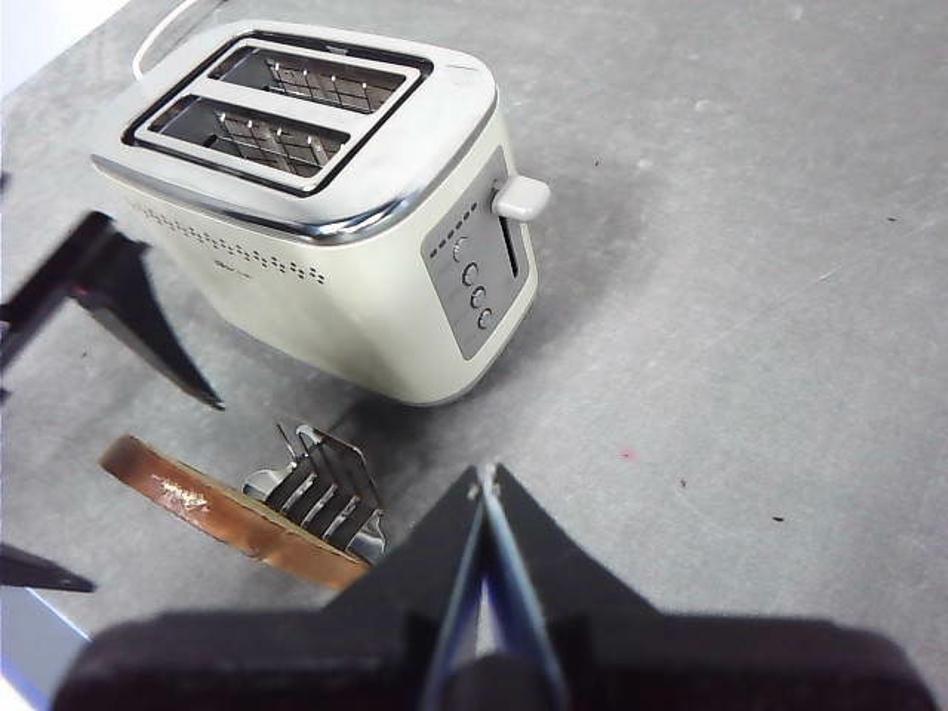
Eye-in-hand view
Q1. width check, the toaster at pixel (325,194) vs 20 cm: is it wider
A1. yep

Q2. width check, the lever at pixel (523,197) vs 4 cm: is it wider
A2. nope

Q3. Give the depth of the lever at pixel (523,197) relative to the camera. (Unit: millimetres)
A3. approx. 364 mm

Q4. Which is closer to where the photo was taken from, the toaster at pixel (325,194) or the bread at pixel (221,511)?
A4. the bread

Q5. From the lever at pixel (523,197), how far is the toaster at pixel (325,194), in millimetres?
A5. approx. 106 mm

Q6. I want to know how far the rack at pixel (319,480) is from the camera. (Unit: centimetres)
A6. approx. 43.5 cm

